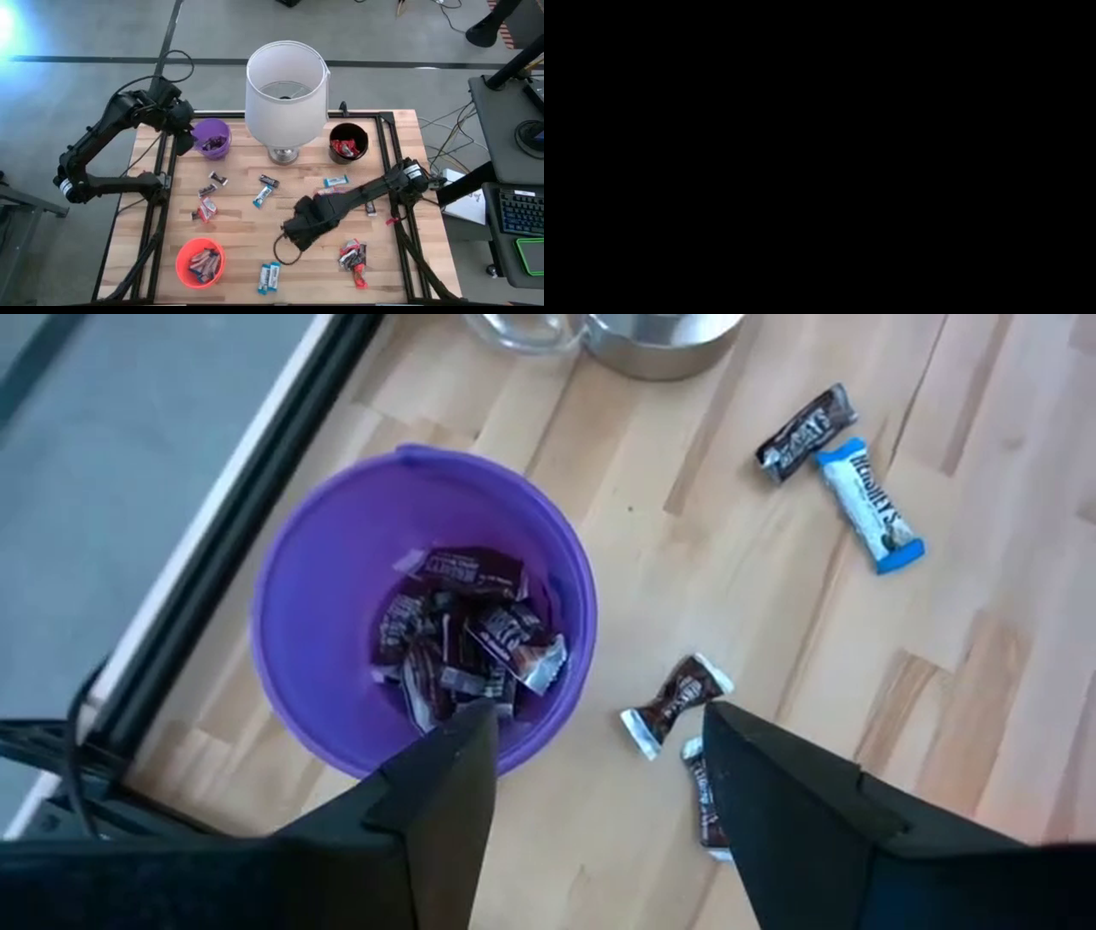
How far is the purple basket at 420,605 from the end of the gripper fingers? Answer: Distance is 23.7 centimeters.
